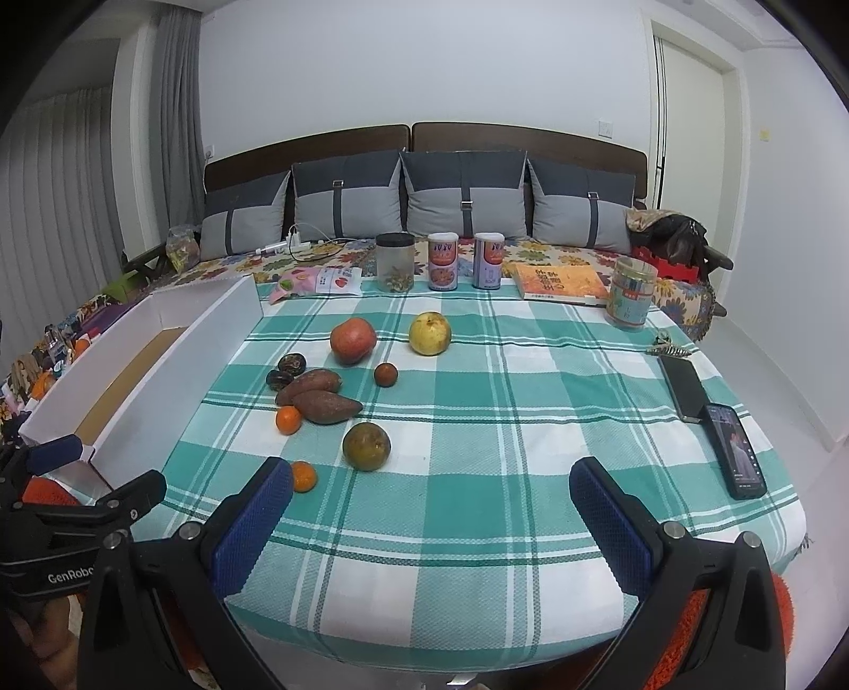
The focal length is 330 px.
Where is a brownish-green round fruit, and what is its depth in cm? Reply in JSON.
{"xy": [366, 446], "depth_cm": 30.2}
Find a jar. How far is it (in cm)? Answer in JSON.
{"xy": [396, 248], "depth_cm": 64.3}
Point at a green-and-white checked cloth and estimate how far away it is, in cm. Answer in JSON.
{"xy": [458, 557], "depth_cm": 24.2}
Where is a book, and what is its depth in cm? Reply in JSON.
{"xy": [552, 283], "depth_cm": 66.7}
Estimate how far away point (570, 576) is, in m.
0.217
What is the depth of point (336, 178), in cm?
129.6
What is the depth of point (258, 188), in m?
1.347
